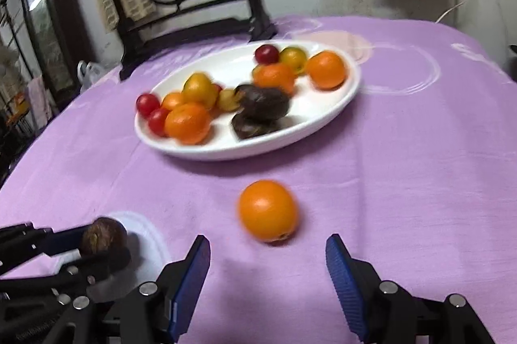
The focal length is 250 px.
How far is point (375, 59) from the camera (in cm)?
29.4
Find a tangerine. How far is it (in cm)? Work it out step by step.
Pixel: (268, 211)
Edges: (245, 188), (291, 234)
Size in the image = √((291 - 245)² + (234 - 188)²) = 65 px
Real size ≈ 3.9 cm
Depth = focal length × real size / size in the image = 250 × 3.9 / 65 = 15.0 cm
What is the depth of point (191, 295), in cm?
8.6
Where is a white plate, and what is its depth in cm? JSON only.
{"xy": [237, 61], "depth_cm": 34.6}
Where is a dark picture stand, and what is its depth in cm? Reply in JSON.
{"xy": [259, 27], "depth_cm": 40.1}
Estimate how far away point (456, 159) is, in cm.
16.5
